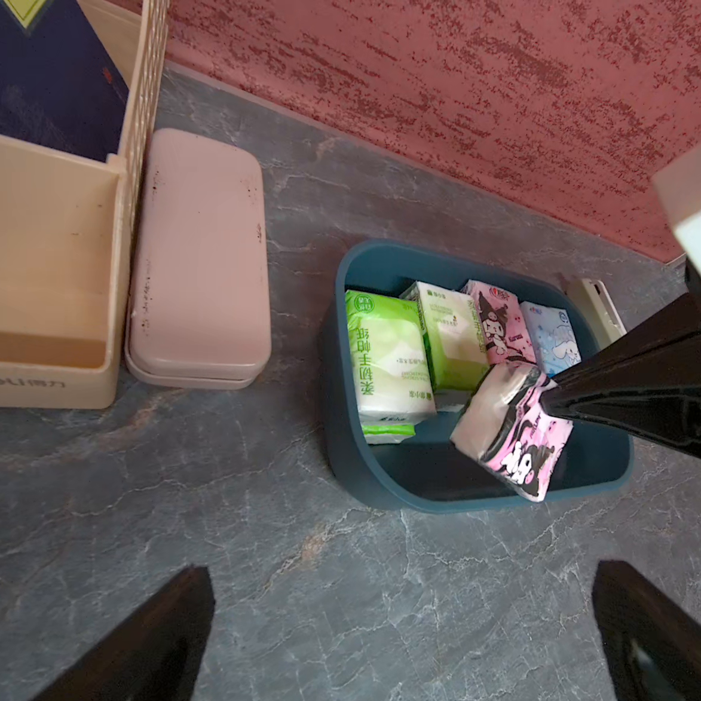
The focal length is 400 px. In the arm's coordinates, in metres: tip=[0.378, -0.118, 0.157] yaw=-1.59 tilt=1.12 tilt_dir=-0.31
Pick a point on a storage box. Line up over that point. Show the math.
Storage box: at (351, 428)
Where the gripper would land: (258, 609)
Gap right in the picture ≈ 0.016 m
Gap up in the picture ≈ 0.070 m
Picture right, in the arm's axes = (cos(yaw), sin(yaw)) = (cos(-1.59), sin(-1.59)) = (-0.019, -1.000)
Picture up, in the arm's axes = (-sin(yaw), cos(yaw)) = (1.000, -0.019)
Move = gap right * picture right + gap up * picture up = 0.016 * (-0.019, -1.000) + 0.070 * (1.000, -0.019) = (0.070, -0.017) m
Goal = tip + move = (0.378, -0.118) + (0.070, -0.017) = (0.448, -0.135) m
Length of the move = sqrt(0.070^2 + (-0.017)^2) = 0.072 m
Lined up to begin with (within 0.02 m)? 0.072 >= 0.02, so no
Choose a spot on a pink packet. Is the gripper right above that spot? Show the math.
Pink packet: at (513, 434)
Where the gripper would land: (258, 609)
Gap right in the picture ≈ 0.086 m
Gap up in the picture ≈ 0.068 m
Picture right, in the arm's axes = (cos(yaw), sin(yaw)) = (cos(-1.59), sin(-1.59)) = (-0.019, -1.000)
Picture up, in the arm's axes = (-sin(yaw), cos(yaw)) = (1.000, -0.019)
Move = gap right * picture right + gap up * picture up = 0.086 * (-0.019, -1.000) + 0.068 * (1.000, -0.019) = (0.066, -0.087) m
Goal = tip + move = (0.378, -0.118) + (0.066, -0.087) = (0.444, -0.205) m
Length of the move = sqrt(0.066^2 + (-0.087)^2) = 0.109 m
Lined up (within 0.02 m)? 0.109 >= 0.02, so no
